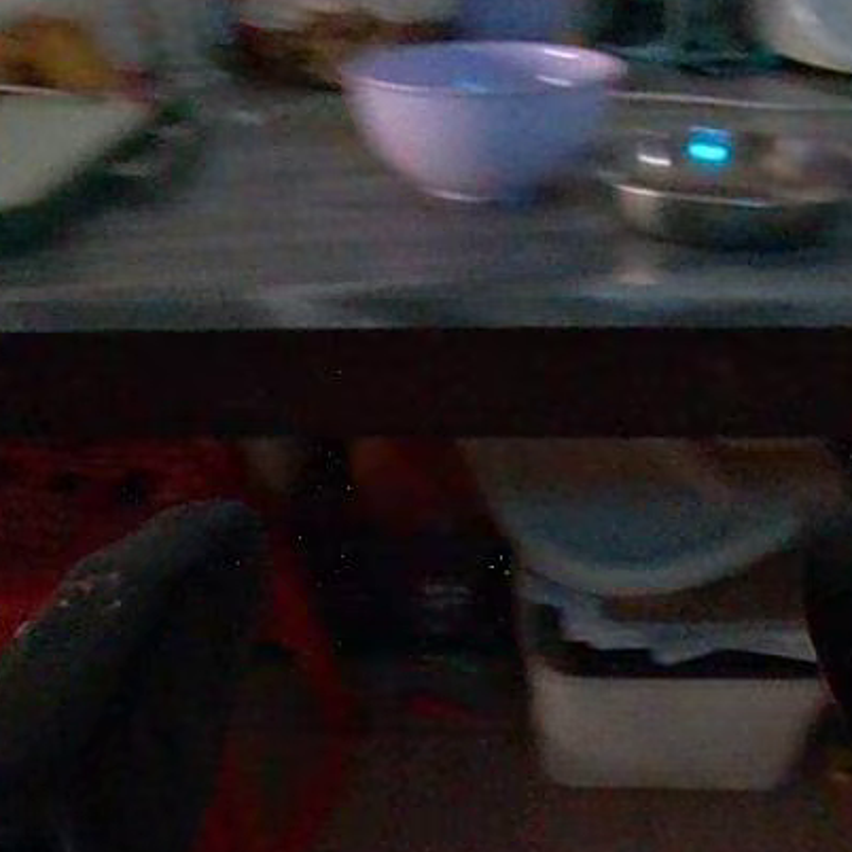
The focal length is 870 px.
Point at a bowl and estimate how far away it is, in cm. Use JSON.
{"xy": [480, 121], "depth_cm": 38.6}
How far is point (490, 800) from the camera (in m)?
0.947
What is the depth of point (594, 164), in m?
0.496
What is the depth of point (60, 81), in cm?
60.5
